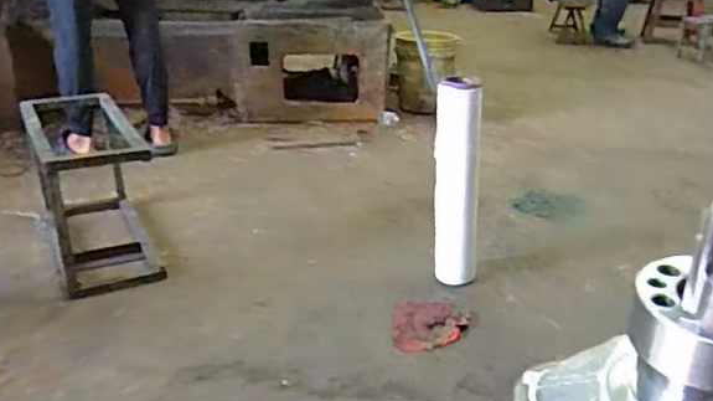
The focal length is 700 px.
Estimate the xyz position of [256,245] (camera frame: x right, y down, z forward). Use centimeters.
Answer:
(-28.1, 12.8, 200.0)

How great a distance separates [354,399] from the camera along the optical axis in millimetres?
1402

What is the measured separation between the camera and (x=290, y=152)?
2862 mm

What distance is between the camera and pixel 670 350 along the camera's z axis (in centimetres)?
30.2

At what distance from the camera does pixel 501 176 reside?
7.454 feet

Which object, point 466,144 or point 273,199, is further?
point 273,199

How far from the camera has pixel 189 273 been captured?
73.33 inches

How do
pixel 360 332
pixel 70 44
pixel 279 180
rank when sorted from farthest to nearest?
1. pixel 279 180
2. pixel 70 44
3. pixel 360 332

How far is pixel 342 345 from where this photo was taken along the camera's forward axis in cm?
160.0

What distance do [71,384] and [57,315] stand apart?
283mm

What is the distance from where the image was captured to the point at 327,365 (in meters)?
1.531

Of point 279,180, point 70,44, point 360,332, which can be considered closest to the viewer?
point 360,332

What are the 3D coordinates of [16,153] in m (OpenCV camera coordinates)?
(-1.237, -0.168, 2.706)

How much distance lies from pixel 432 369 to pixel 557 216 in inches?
33.03

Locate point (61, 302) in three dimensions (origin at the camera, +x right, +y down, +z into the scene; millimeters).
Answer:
(-710, 249, 1753)

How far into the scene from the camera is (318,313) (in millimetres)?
1741

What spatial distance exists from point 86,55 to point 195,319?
48.30 inches

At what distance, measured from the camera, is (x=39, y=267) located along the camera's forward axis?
6.356 ft

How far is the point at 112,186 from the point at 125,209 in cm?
25.5

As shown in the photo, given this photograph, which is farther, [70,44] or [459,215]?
[70,44]

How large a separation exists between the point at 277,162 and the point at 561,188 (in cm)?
115.0

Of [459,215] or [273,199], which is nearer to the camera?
[459,215]

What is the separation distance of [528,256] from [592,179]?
455 millimetres
